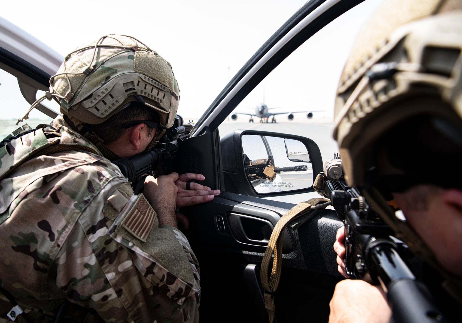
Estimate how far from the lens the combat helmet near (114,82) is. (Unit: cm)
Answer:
57.9 centimetres
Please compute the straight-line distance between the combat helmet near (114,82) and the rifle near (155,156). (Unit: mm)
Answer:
208 millimetres
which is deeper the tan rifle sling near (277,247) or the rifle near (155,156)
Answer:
The rifle
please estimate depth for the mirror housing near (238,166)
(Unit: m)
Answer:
0.910 metres
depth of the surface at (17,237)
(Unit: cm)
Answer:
45.2 centimetres
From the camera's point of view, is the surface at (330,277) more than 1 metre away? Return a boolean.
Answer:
False
